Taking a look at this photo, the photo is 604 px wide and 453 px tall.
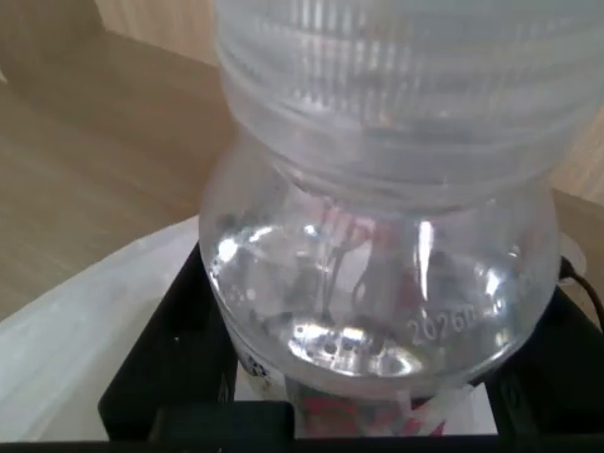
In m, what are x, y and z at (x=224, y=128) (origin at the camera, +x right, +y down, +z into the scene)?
(-0.074, -0.094, 0.396)

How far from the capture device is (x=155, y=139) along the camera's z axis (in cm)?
38.6

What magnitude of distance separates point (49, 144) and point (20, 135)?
0.110 ft

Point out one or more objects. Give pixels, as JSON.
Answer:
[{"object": "bottle", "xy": [381, 252]}]

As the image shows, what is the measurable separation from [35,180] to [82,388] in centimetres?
23.1

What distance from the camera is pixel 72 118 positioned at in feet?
1.322

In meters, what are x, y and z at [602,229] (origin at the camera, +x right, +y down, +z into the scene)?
(0.253, 0.003, 0.339)

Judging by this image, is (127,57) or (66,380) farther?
(127,57)

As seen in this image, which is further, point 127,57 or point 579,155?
point 127,57

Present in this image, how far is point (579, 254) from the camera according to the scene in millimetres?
324

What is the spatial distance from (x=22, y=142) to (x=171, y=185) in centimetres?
15.7

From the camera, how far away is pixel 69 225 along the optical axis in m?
0.325

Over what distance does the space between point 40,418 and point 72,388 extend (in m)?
0.016

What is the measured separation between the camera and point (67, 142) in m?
0.382

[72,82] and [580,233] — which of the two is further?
[72,82]

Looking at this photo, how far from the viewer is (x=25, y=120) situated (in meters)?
0.401

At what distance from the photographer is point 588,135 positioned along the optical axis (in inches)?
12.47

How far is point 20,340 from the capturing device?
16.6 centimetres
